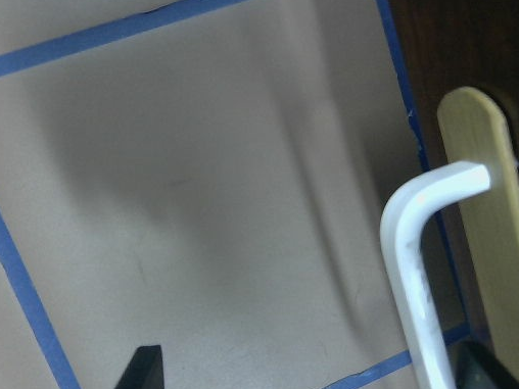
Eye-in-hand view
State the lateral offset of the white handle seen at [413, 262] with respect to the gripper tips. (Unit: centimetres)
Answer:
right 3.9 centimetres
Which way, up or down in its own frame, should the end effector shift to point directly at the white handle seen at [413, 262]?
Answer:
up
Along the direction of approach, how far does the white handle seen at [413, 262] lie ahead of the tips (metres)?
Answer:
0.011 metres
